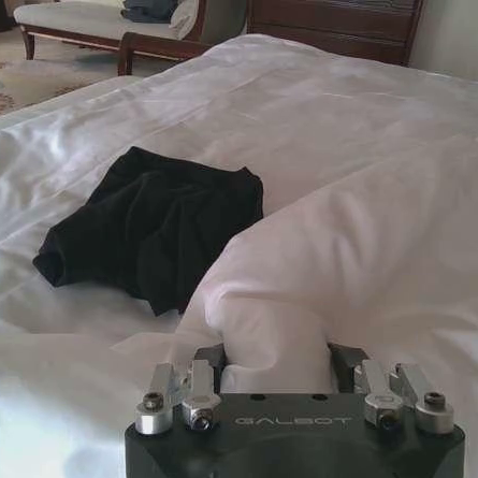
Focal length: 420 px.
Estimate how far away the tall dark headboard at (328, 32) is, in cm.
281.7
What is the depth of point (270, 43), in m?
1.498
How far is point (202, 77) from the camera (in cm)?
114.0
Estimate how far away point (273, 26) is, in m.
2.927
